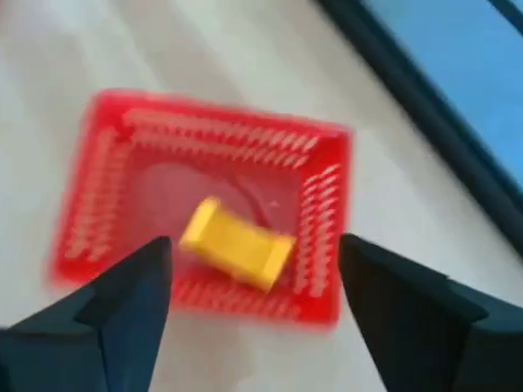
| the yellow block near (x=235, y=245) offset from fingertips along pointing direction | 9 centimeters |
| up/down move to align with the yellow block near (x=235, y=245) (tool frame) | down 5 centimeters |
